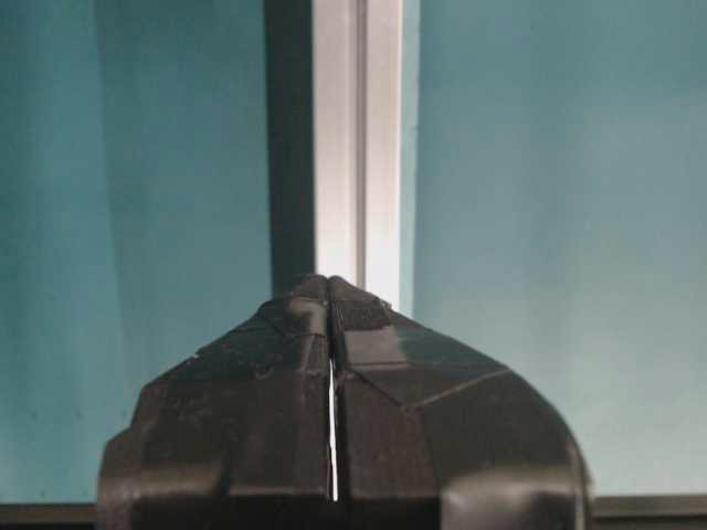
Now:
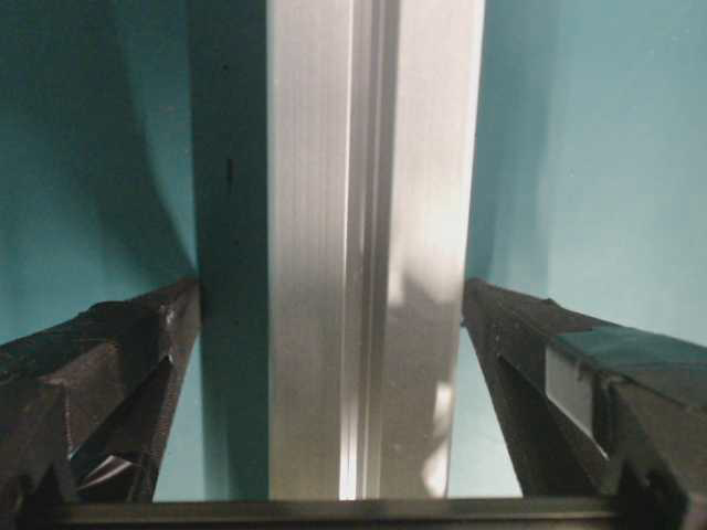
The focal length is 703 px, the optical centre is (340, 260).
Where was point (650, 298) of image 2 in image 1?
[515, 217]
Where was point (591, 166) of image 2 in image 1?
[479, 149]
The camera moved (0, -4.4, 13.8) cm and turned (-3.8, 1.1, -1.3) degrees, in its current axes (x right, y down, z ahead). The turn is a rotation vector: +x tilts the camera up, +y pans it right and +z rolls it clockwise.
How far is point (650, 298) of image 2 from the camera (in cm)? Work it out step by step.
Same point in image 1: (515, 217)
Lens distortion: small
Corrected for the turn = (515, 217) rotated by (3.8, -1.1, 1.3) degrees = (503, 174)
Shift in x = 503 - 650 = -147 px
Pixels from centre = 503 - 340 = 163 px
Depth = (focal length × move right - pixels from centre × move ahead) / shift = (703 × 0 - 163 × 13.8) / (-147) = (0 - 2249.4) / (-147) = -2249.4 / (-147) = 15.3 cm
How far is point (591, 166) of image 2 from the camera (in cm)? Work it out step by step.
Same point in image 1: (479, 149)
Lens distortion: small
Corrected for the turn = (479, 149) rotated by (3.8, -1.1, 1.3) degrees = (470, 104)
Shift in x = 470 - 591 = -121 px
Pixels from centre = 470 - 340 = 130 px
Depth = (focal length × move right - pixels from centre × move ahead) / shift = (703 × 0 - 130 × 13.8) / (-121) = (0 - 1794) / (-121) = -1794 / (-121) = 14.8 cm
